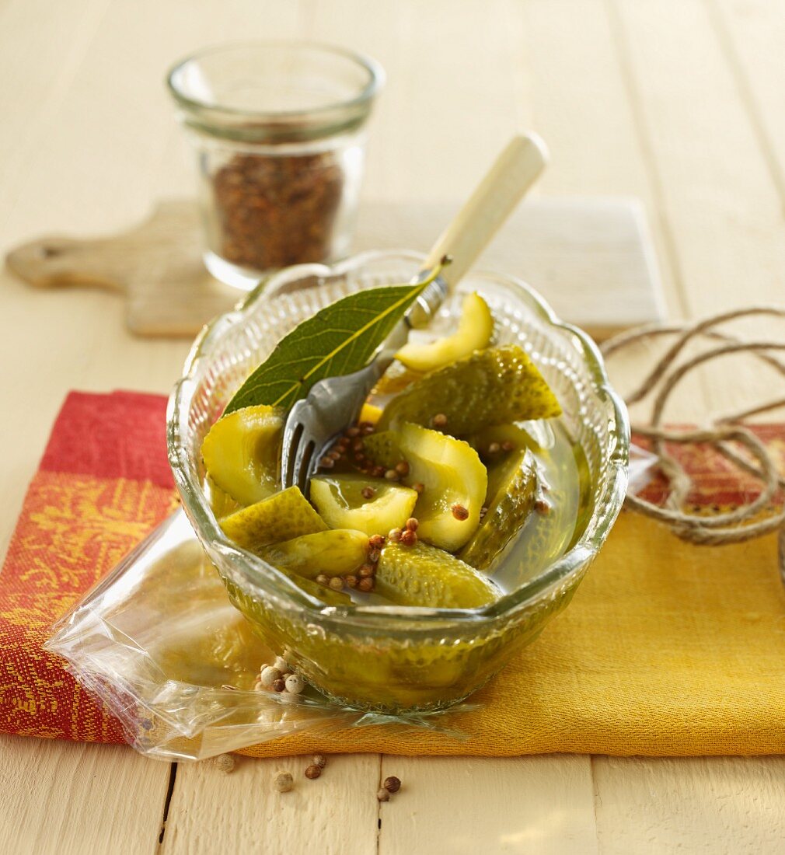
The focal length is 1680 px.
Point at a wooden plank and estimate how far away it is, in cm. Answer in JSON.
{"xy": [530, 249], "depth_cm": 77.6}
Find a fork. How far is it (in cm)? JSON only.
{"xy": [462, 253], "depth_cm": 61.2}
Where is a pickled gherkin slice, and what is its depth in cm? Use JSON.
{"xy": [476, 394], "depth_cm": 54.7}
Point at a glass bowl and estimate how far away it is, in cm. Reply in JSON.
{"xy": [397, 634], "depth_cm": 47.1}
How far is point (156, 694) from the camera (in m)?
0.520
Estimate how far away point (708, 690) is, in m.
0.532
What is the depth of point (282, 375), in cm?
54.8
